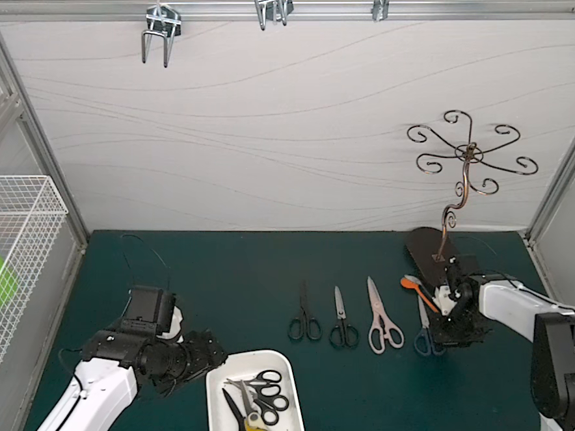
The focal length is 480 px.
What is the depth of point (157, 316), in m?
0.666
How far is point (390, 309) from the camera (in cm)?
108.3
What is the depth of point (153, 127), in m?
1.029
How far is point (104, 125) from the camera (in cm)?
101.7
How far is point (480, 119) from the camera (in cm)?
99.8
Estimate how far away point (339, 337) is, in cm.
104.0
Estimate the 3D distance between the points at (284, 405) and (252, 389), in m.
0.075
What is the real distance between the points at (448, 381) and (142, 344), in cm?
67.0
